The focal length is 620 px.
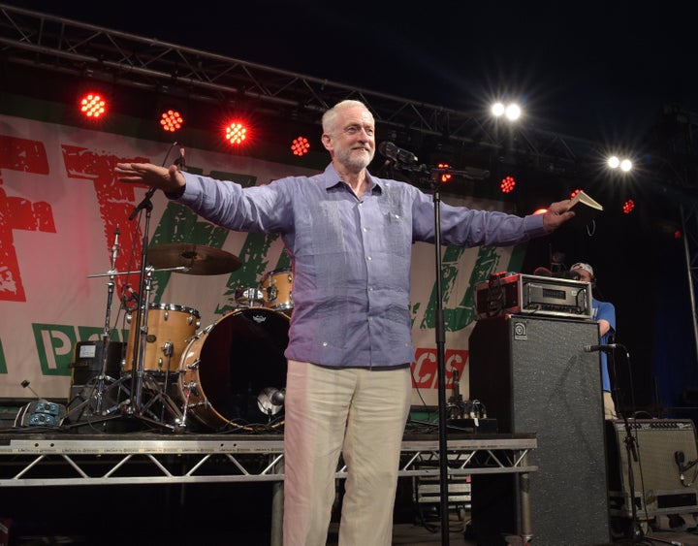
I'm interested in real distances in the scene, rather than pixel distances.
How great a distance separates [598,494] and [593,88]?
571 centimetres

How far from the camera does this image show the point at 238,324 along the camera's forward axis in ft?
14.4

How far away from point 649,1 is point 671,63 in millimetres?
965

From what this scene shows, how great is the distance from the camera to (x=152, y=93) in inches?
246

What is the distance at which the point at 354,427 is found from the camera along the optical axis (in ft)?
6.55

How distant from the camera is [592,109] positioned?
803 cm

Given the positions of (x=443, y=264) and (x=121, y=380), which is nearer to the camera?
(x=121, y=380)

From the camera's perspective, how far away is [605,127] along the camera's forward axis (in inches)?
316

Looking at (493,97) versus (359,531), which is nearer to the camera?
(359,531)

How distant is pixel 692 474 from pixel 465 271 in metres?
3.51

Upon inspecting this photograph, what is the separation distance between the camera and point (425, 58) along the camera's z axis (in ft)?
23.0

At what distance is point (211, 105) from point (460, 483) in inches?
177

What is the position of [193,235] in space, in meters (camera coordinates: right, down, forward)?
(-1.64, -0.40, 6.53)

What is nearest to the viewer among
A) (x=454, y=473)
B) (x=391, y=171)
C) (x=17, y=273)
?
(x=454, y=473)

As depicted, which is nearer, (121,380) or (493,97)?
(121,380)

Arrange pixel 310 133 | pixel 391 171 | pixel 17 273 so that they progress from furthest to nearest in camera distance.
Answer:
pixel 310 133 → pixel 17 273 → pixel 391 171

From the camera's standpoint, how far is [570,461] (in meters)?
4.12

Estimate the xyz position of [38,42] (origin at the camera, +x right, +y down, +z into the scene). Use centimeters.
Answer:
(-281, -208, 561)

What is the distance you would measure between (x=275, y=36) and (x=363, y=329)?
16.8 ft

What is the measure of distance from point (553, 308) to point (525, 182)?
3885 millimetres

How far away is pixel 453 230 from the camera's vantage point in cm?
247

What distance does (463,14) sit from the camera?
6.88m

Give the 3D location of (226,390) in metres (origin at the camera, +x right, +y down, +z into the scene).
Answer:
(-0.87, 0.83, 4.40)
